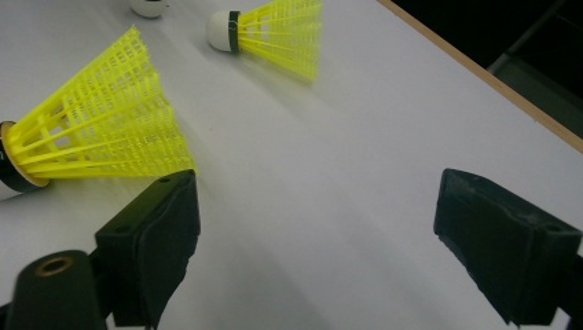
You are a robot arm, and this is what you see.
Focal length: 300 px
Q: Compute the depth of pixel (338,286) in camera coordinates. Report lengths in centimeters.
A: 13.6 centimeters or so.
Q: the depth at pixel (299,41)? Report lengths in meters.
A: Estimated at 0.192 meters.
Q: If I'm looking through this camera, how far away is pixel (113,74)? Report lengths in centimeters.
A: I'd say 10.6 centimeters.
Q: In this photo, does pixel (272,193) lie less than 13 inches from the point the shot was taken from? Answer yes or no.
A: yes
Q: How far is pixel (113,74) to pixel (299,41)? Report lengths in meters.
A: Roughly 0.120 meters in a straight line.
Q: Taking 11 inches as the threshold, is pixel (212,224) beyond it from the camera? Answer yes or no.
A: no
